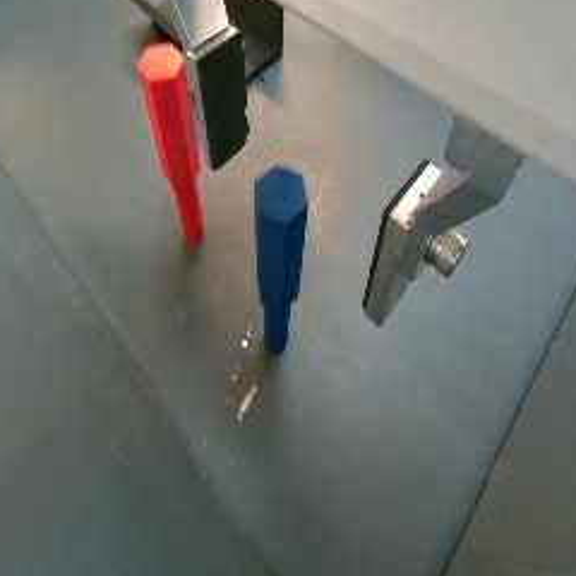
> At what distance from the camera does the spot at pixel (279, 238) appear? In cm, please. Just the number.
14.9
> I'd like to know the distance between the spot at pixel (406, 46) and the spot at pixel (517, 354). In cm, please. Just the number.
21.5
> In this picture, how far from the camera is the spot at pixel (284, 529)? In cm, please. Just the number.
19.1
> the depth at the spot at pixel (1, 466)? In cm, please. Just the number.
13.9
